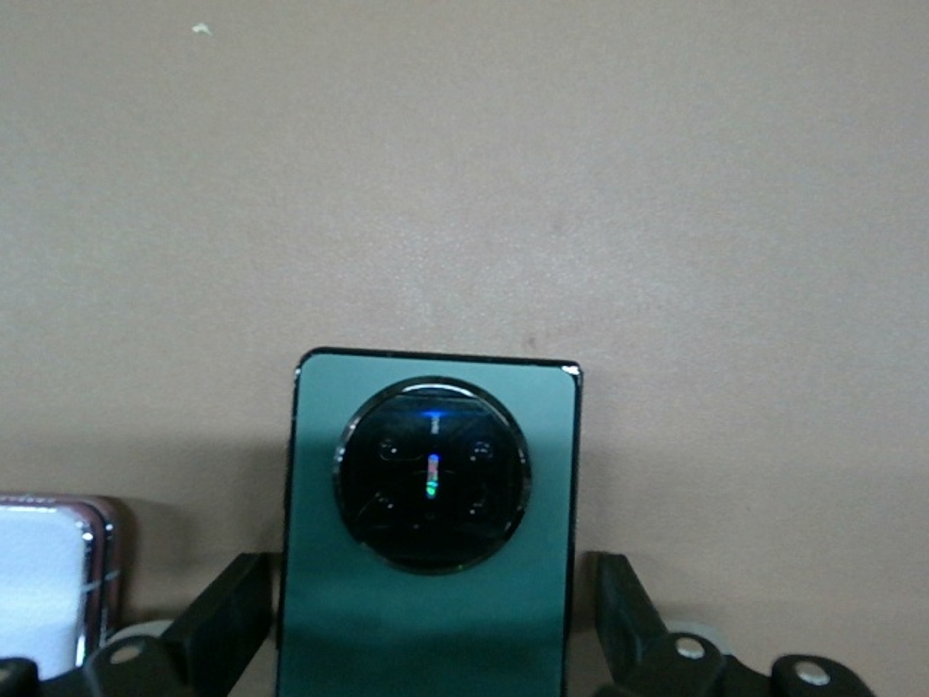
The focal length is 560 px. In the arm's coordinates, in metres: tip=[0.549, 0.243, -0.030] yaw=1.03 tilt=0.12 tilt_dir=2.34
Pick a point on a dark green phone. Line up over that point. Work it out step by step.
Dark green phone: at (430, 526)
Spot straight below the gripper: (433, 567)
Gap right in the image ≈ 0.001 m
Gap up in the image ≈ 0.022 m
Image right, in the arm's axes = (cos(yaw), sin(yaw)) = (cos(1.03), sin(1.03)) = (0.515, 0.857)
Image up, in the arm's axes = (-sin(yaw), cos(yaw)) = (-0.857, 0.515)
Move = gap right * image right + gap up * image up = 0.001 * (0.515, 0.857) + 0.022 * (-0.857, 0.515) = (-0.018, 0.012) m
Goal = tip + move = (0.549, 0.243) + (-0.018, 0.012) = (0.531, 0.255) m
Length of the move = sqrt((-0.018)^2 + 0.012^2) = 0.022 m
Lined up before the move (within 0.02 m)? 0.022 >= 0.02, so no
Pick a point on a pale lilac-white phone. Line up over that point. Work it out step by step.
Pale lilac-white phone: at (48, 584)
Spot straight below the gripper: (433, 567)
Gap right in the image ≈ -0.084 m
Gap up in the image ≈ 0.012 m, ignoring height (the point only appears below the landing spot because of the viewpoint)
Image right, in the arm's axes = (cos(yaw), sin(yaw)) = (cos(1.03), sin(1.03)) = (0.515, 0.857)
Image up, in the arm's axes = (-sin(yaw), cos(yaw)) = (-0.857, 0.515)
Move = gap right * image right + gap up * image up = -0.084 * (0.515, 0.857) + 0.012 * (-0.857, 0.515) = (-0.054, -0.066) m
Goal = tip + move = (0.549, 0.243) + (-0.054, -0.066) = (0.495, 0.177) m
Length of the move = sqrt((-0.054)^2 + (-0.066)^2) = 0.085 m
Lined up before the move (within 0.02 m)? 0.085 >= 0.02, so no
